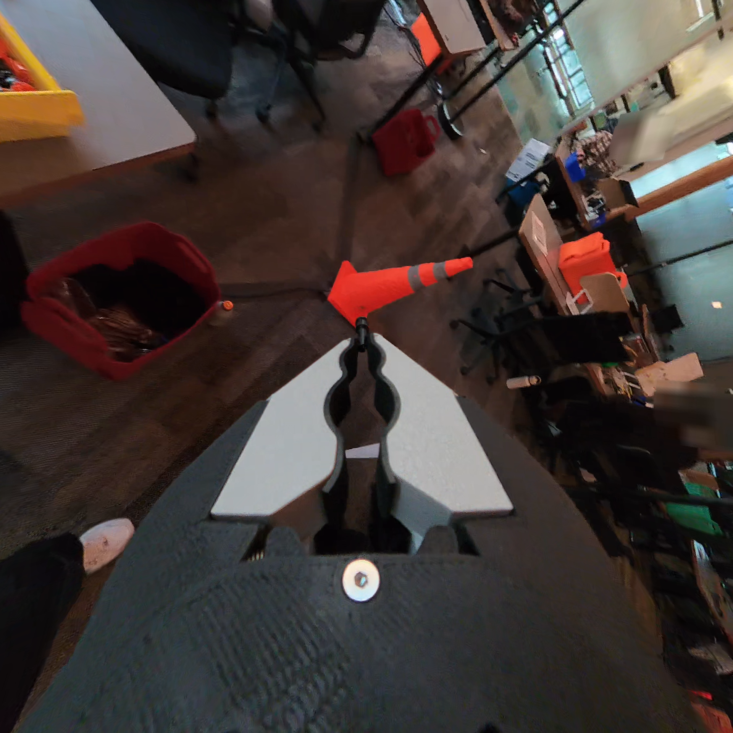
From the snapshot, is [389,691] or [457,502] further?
[457,502]

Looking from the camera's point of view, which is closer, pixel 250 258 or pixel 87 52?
pixel 87 52

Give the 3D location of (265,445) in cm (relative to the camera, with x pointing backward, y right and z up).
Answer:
(-8.0, -2.6, -2.0)

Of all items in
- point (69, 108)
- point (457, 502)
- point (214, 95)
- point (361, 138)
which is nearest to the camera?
point (457, 502)

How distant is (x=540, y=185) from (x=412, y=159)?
273.9 centimetres

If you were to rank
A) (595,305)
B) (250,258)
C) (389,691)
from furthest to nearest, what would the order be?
(595,305)
(250,258)
(389,691)

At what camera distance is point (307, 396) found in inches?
3.82

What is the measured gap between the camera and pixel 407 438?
0.08 m

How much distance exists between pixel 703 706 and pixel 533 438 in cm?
493.3

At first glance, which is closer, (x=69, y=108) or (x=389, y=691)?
(x=389, y=691)

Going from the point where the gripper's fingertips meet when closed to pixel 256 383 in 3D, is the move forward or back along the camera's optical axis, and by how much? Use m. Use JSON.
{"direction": "forward", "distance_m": 1.215}

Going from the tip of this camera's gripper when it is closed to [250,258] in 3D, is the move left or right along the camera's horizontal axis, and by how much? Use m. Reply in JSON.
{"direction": "left", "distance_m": 0.553}

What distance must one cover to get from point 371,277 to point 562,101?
595.2 cm

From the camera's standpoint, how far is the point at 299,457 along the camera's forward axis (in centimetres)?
7.6

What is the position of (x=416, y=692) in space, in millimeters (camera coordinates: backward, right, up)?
(-40, 6, -42)

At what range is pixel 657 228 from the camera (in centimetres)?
494.0

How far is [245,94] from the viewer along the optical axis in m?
1.64

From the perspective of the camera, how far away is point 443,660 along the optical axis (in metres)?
0.04

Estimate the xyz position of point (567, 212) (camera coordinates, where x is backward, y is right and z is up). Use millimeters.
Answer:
(-3758, 2452, 1887)

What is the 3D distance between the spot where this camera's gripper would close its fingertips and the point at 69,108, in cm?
67.6

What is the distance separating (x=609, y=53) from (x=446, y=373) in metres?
4.95

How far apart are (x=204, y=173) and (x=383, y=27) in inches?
106.31

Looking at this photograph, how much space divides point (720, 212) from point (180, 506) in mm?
7106

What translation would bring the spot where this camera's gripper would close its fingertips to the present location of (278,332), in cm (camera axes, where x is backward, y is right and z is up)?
(-133.0, -42.3, 15.0)

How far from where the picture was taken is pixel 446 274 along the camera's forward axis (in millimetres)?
1416

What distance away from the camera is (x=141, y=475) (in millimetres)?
1044

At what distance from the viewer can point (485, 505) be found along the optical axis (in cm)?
6.5
